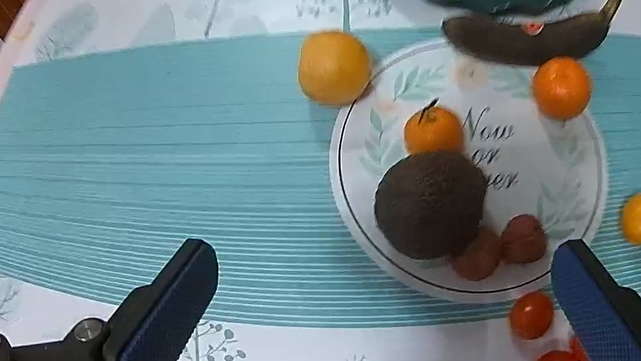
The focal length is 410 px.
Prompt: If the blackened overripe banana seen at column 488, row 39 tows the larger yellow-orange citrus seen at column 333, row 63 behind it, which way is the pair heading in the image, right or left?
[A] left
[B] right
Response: B

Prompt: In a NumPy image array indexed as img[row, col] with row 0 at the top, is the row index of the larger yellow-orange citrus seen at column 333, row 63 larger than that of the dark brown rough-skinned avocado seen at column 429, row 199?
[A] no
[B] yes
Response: A

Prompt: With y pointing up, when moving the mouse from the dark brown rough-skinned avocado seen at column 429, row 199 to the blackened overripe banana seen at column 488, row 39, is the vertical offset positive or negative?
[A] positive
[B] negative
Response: A

